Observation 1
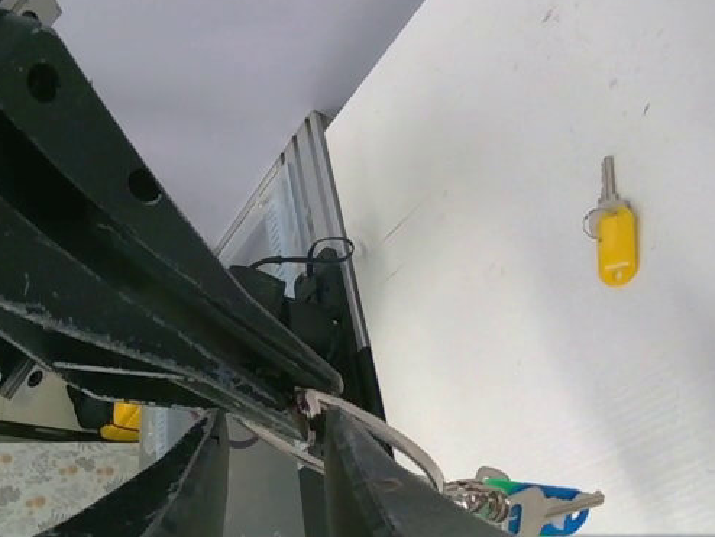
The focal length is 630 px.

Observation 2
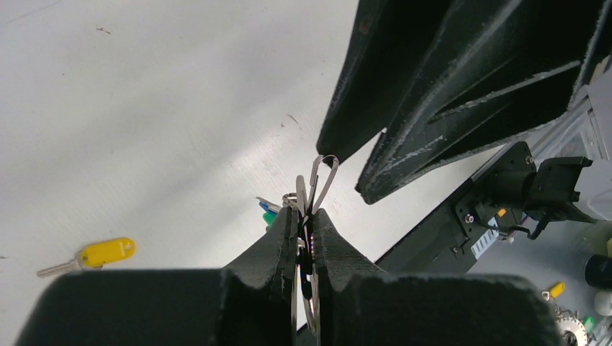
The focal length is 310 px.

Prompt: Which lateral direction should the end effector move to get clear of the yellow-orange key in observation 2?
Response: Right.

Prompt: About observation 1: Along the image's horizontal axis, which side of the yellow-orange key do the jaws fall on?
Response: Left.

